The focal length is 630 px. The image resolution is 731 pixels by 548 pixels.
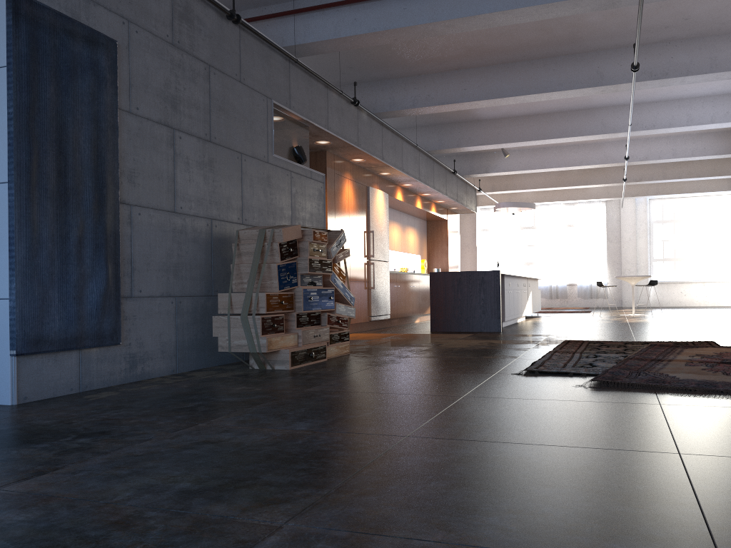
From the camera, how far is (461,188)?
15.1 meters

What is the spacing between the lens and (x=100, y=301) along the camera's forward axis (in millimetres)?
4371

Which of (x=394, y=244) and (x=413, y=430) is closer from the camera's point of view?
(x=413, y=430)

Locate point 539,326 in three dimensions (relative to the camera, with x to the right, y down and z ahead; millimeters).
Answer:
(2592, 682, 11151)

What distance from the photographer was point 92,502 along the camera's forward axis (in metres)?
1.96

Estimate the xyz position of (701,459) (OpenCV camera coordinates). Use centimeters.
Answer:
(114, 64, 234)

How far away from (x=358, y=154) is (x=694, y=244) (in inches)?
643

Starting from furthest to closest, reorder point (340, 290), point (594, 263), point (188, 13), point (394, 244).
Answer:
point (594, 263) → point (394, 244) → point (340, 290) → point (188, 13)

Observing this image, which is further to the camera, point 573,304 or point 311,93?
point 573,304

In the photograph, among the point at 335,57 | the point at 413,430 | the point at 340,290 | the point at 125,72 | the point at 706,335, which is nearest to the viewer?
the point at 413,430

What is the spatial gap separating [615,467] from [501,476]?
429 millimetres

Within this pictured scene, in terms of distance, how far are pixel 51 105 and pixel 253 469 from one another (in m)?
3.03

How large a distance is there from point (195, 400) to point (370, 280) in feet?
22.6

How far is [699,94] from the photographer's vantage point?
10.9 metres

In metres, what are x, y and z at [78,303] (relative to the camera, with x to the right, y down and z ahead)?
(-2.09, 0.11, 4.21)

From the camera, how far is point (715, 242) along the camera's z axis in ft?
70.3

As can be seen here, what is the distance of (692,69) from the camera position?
27.6 feet

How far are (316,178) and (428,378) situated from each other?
386 centimetres

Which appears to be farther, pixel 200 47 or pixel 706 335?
pixel 706 335

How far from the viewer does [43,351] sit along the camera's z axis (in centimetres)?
397

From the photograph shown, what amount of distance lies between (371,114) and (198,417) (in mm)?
6823

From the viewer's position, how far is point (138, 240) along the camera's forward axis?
15.8 ft

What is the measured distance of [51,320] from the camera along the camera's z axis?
4021mm
